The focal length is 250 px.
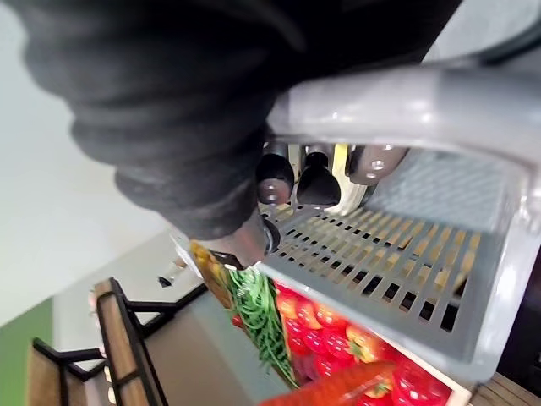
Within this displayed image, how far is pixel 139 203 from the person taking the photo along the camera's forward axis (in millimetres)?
70

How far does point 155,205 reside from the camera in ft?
0.229

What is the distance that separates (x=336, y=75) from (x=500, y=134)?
0.035 metres

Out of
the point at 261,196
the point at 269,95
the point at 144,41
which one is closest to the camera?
the point at 144,41

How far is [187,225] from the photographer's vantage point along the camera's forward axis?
0.254ft

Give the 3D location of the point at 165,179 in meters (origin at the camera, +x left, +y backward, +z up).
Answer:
(0.024, -0.062, 0.008)

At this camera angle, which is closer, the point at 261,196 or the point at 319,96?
the point at 319,96

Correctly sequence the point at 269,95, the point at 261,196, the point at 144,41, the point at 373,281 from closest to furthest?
the point at 144,41 → the point at 269,95 → the point at 261,196 → the point at 373,281

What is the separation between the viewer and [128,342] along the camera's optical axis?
688 mm

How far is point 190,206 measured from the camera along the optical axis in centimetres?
7.0

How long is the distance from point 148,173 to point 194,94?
22 mm

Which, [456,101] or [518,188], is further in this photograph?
[518,188]

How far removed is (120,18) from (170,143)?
0.070ft

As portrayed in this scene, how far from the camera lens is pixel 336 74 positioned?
0.204 feet

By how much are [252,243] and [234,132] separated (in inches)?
1.82

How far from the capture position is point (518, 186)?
0.248ft

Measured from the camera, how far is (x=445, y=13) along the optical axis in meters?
0.071

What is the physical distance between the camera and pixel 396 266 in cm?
27.7

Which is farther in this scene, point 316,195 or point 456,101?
point 316,195

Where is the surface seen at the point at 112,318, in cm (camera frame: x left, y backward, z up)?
(42.7, -72.4, -29.9)

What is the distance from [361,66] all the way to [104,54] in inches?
2.36

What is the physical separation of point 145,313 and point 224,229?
98.2 centimetres

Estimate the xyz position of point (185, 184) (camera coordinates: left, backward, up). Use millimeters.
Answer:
(20, -64, 7)
